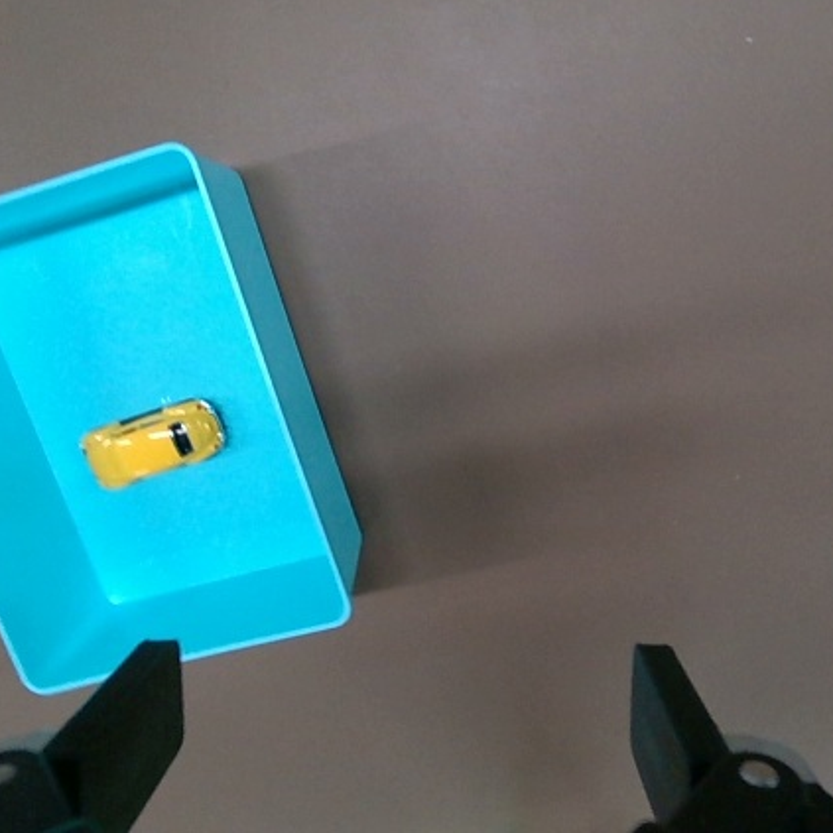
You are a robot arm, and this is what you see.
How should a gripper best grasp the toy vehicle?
Gently, from above, across its sides
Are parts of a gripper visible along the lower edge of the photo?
Yes, two dark gripper fingers are visible there.
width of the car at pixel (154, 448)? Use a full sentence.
Width-wise, the car at pixel (154, 448) comes in at 1.7 in.
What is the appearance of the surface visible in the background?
A plain, brownish-grey flat surface
